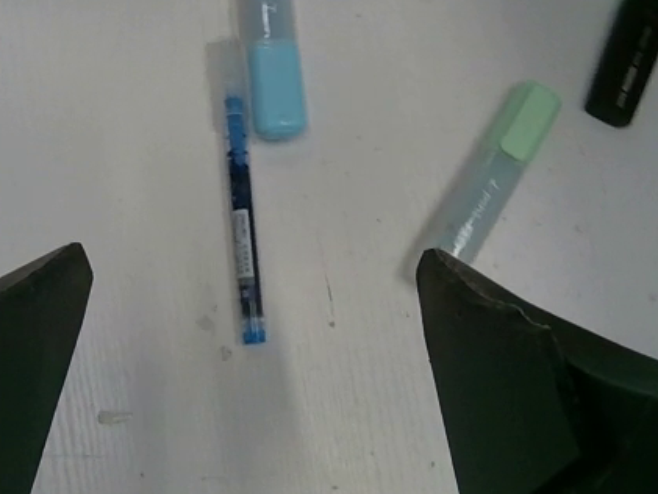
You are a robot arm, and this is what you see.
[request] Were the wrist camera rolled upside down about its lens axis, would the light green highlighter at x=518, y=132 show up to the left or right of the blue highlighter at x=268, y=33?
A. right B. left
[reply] B
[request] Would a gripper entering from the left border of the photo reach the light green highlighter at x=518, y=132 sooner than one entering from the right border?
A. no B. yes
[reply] A
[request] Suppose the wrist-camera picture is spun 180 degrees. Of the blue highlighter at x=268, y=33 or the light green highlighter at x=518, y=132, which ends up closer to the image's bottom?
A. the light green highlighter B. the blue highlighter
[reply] B
